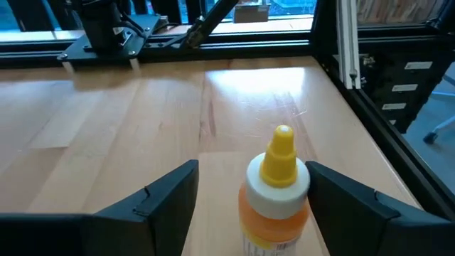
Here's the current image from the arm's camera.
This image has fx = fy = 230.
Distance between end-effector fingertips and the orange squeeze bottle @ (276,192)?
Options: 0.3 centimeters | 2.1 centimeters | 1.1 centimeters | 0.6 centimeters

2.1 centimeters

